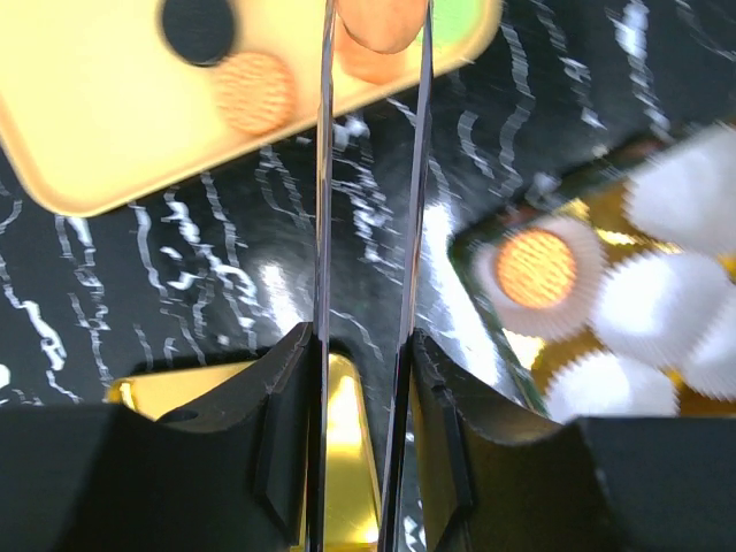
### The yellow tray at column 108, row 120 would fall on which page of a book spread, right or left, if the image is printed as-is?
left

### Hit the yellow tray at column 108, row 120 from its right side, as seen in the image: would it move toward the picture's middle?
no

